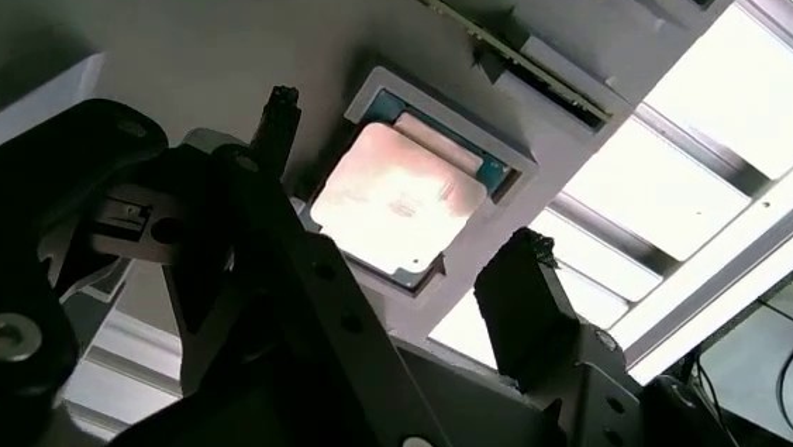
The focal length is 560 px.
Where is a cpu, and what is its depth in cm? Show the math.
Location: (399, 205)
Edge pixels: (338, 163), (448, 244)
Span in pixels = sqrt((448 - 338)^2 + (244 - 163)^2) = 137 px
Physical span ≈ 4.3 cm
Distance from the camera = focal length * physical span / span in pixels = 560 * 4.3 / 137 = 17.6 cm
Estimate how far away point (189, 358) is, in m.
0.105
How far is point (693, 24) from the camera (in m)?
0.131
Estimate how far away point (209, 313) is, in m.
0.103
